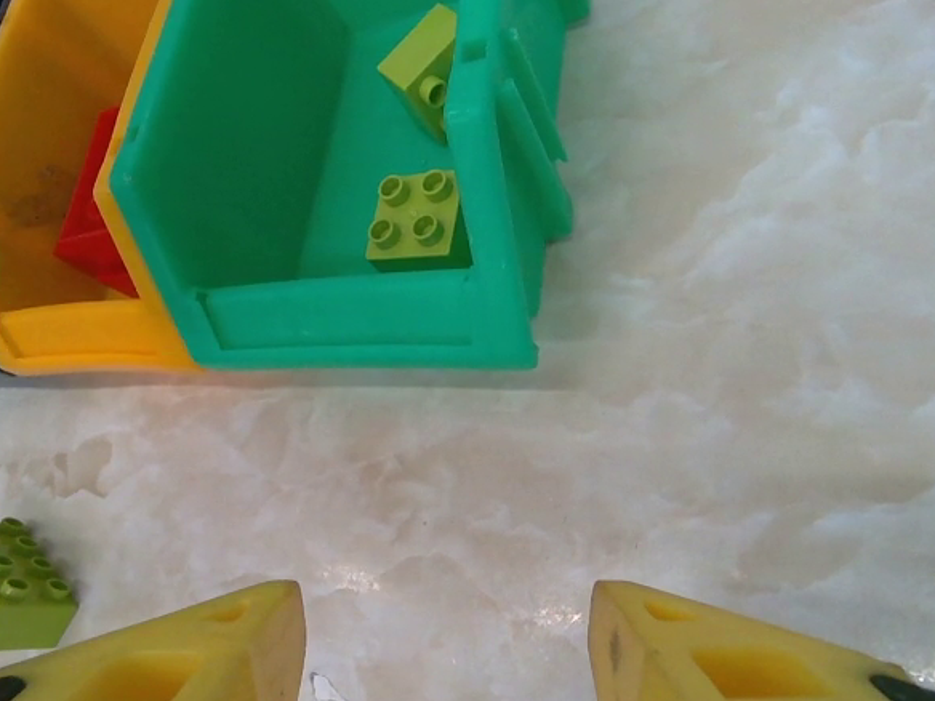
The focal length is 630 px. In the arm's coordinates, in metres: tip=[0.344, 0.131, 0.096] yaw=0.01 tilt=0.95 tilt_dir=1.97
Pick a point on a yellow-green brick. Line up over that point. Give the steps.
Yellow-green brick: pixel (7, 600)
Spot straight below the gripper: (597, 623)
Error right in the image ≈ -0.210 m
Error up in the image ≈ 0.009 m
Image right, in the arm's axes = (cos(yaw), sin(yaw)) = (cos(0.01), sin(0.01)) = (1.000, 0.010)
Image up, in the arm's axes = (-sin(yaw), cos(yaw)) = (-0.010, 1.000)
Move = error right × image right + error up × image up = -0.210 × (1.000, 0.010) + 0.009 × (-0.010, 1.000) = (-0.210, 0.007) m
Goal = tip + move = (0.344, 0.131) + (-0.210, 0.007) = (0.134, 0.138) m
Distance to move = √((-0.210)² + 0.007²) = 0.210 m
Lined up before the move (within 0.02 m)? 0.210 ≥ 0.02, so no
